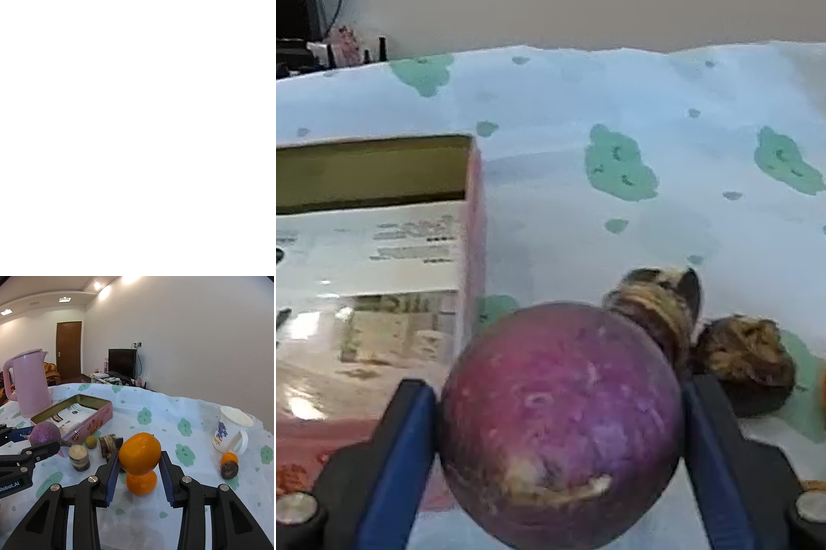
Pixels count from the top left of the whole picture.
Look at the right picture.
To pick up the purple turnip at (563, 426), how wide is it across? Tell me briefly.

That'd be about 46 mm.

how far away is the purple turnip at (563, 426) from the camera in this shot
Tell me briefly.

Maybe 95 mm.

